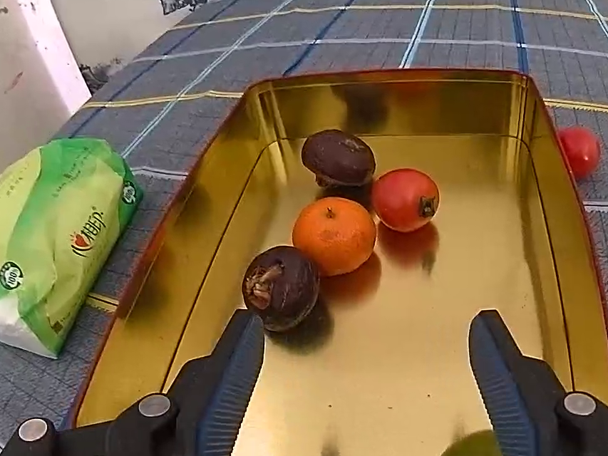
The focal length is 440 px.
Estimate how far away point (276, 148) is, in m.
0.288
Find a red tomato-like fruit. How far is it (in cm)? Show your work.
Position in the image: (406, 199)
Edge pixels: (372, 200), (438, 200)
Span in the image = 438 - 372 = 66 px
Physical span ≈ 3.2 cm
Distance = focal length * physical span / span in the image = 440 * 3.2 / 66 = 21.3 cm
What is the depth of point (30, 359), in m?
0.184
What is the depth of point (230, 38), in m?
0.484
